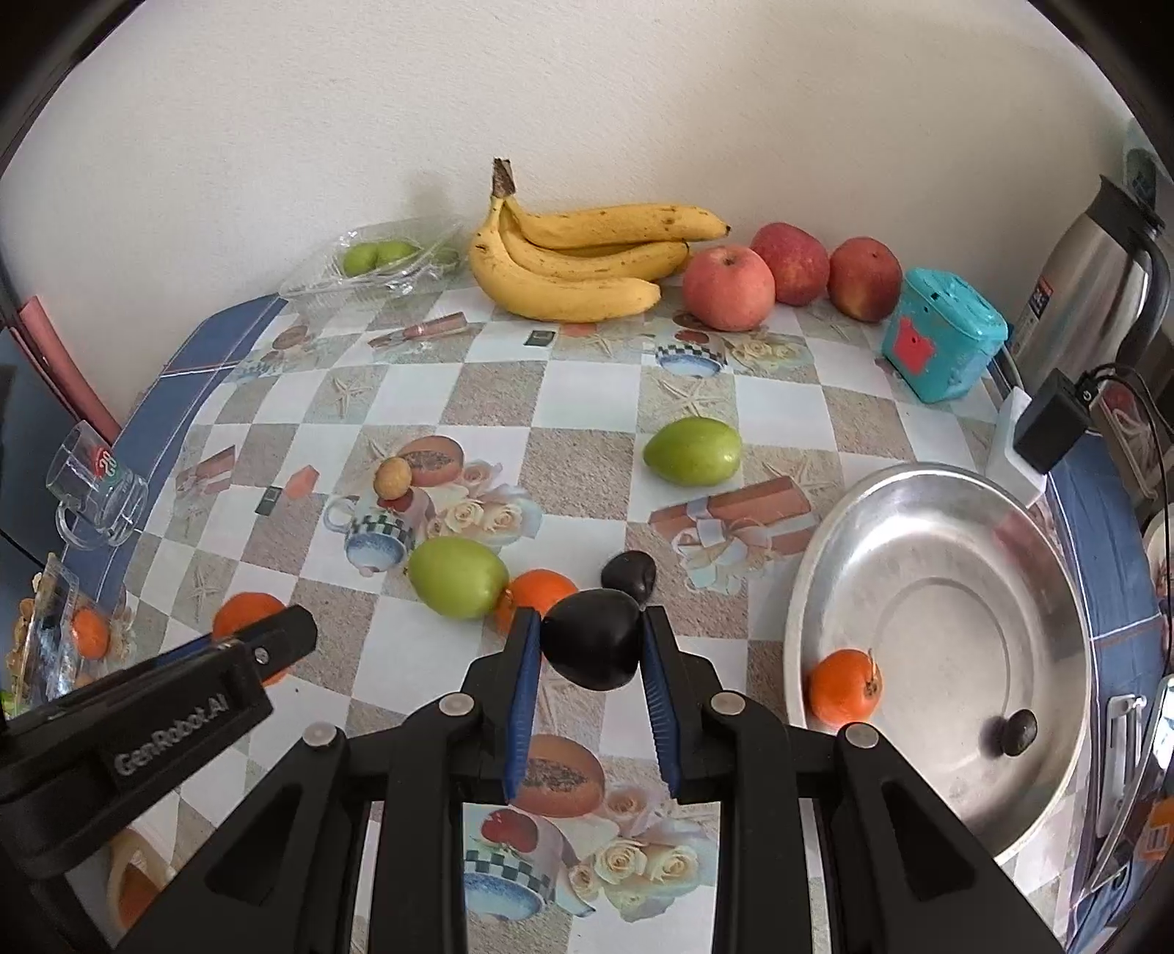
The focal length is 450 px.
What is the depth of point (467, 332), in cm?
34.3
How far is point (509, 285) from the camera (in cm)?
32.6
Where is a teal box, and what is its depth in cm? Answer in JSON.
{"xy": [947, 332], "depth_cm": 22.0}
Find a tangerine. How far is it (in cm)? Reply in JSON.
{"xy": [536, 588], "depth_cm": 19.2}
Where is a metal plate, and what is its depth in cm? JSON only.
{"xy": [927, 568], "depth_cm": 20.7}
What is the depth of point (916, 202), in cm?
28.0
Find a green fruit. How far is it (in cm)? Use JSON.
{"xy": [690, 452], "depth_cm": 22.6}
